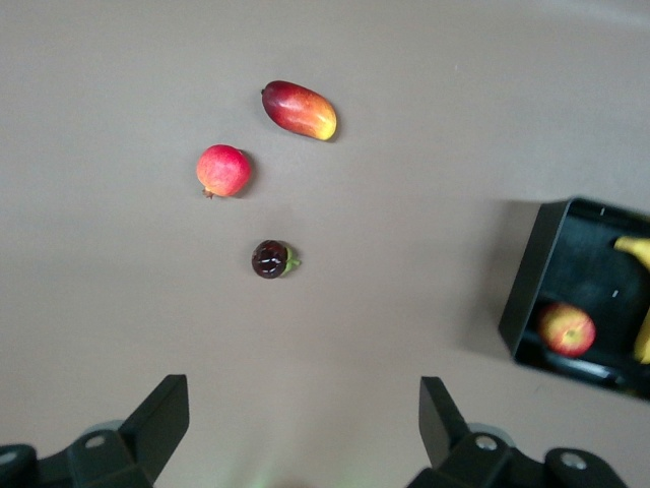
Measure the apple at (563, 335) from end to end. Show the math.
True size ≈ 7.3 cm
Edge pixels: (555, 353), (576, 307)
Apparent size = √((576 − 555)² + (353 − 307)²) = 51 px
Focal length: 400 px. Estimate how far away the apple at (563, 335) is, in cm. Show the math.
Distance from the camera = focal length × true size ÷ apparent size = 400 × 7.3 ÷ 51 = 57.3 cm
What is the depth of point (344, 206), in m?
0.64
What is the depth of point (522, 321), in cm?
53.7
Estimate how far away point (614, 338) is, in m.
0.62
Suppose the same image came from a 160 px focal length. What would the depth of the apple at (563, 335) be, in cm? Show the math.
Distance from the camera = focal length × true size ÷ apparent size = 160 × 7.3 ÷ 51 = 22.9 cm
